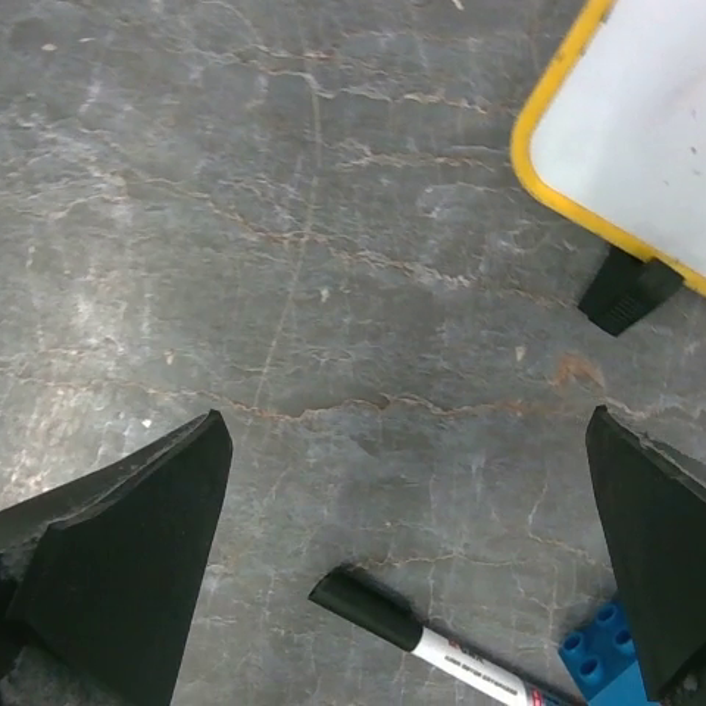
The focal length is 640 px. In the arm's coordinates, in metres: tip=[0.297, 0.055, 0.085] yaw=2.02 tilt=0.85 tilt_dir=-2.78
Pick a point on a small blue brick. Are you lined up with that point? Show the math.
Small blue brick: at (597, 647)
Where the gripper would land, going straight down: (388, 393)
Error right in the image: about 0.074 m
Error up in the image: about -0.090 m
Image right, in the arm's axes = (cos(yaw), sin(yaw)) = (cos(2.02), sin(2.02)) = (-0.434, 0.901)
Image up, in the arm's axes = (-sin(yaw), cos(yaw)) = (-0.901, -0.434)
Move = error right * image right + error up * image up = 0.074 * (-0.434, 0.901) + (-0.090) * (-0.901, -0.434) = (0.049, 0.106) m
Target = tip + move = (0.297, 0.055) + (0.049, 0.106) = (0.346, 0.161) m
Length of the move = sqrt(0.049^2 + 0.106^2) = 0.117 m
Lined up (within 0.02 m)? 0.117 >= 0.02, so no
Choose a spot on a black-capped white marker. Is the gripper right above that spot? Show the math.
Black-capped white marker: at (341, 594)
Where the gripper would land, going straight down: (388, 393)
Error right in the image: about -0.016 m
Error up in the image: about -0.070 m
Image right, in the arm's axes = (cos(yaw), sin(yaw)) = (cos(2.02), sin(2.02)) = (-0.434, 0.901)
Image up, in the arm's axes = (-sin(yaw), cos(yaw)) = (-0.901, -0.434)
Move = error right * image right + error up * image up = -0.016 * (-0.434, 0.901) + (-0.070) * (-0.901, -0.434) = (0.070, 0.016) m
Target = tip + move = (0.297, 0.055) + (0.070, 0.016) = (0.367, 0.071) m
Length of the move = sqrt(0.070^2 + 0.016^2) = 0.072 m
Lined up (within 0.02 m)? 0.072 >= 0.02, so no
